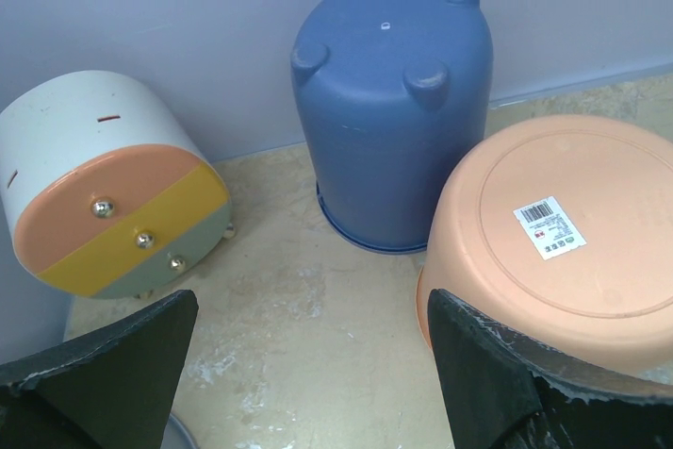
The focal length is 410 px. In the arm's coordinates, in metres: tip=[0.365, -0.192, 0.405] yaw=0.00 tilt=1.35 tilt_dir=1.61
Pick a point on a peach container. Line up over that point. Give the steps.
Peach container: at (579, 240)
Where the gripper would land: (382, 405)
Gap right in the image ≈ 0.159 m
Gap up in the image ≈ 0.081 m
Image right, in the arm's axes = (cos(yaw), sin(yaw)) = (cos(0.00), sin(0.00)) = (1.000, 0.000)
Image up, in the arm's axes = (-sin(yaw), cos(yaw)) = (0.000, 1.000)
Move = gap right × image right + gap up × image up = 0.159 × (1.000, 0.000) + 0.081 × (0.000, 1.000) = (0.159, 0.081) m
Target = tip + move = (0.365, -0.192) + (0.159, 0.081) = (0.524, -0.111) m
Distance to move = √(0.159² + 0.081²) = 0.178 m
Lined up to begin with (within 0.02 m)? 0.178 ≥ 0.02, so no
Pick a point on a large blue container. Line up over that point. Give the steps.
Large blue container: at (393, 56)
Where the gripper would land: (382, 405)
Gap right in the image ≈ 0.043 m
Gap up in the image ≈ 0.258 m
Image right, in the arm's axes = (cos(yaw), sin(yaw)) = (cos(0.00), sin(0.00)) = (1.000, 0.000)
Image up, in the arm's axes = (-sin(yaw), cos(yaw)) = (0.000, 1.000)
Move = gap right × image right + gap up × image up = 0.043 × (1.000, 0.000) + 0.258 × (0.000, 1.000) = (0.043, 0.258) m
Target = tip + move = (0.365, -0.192) + (0.043, 0.258) = (0.408, 0.066) m
Distance to move = √(0.043² + 0.258²) = 0.262 m
Lined up to begin with (within 0.02 m)? 0.262 ≥ 0.02, so no
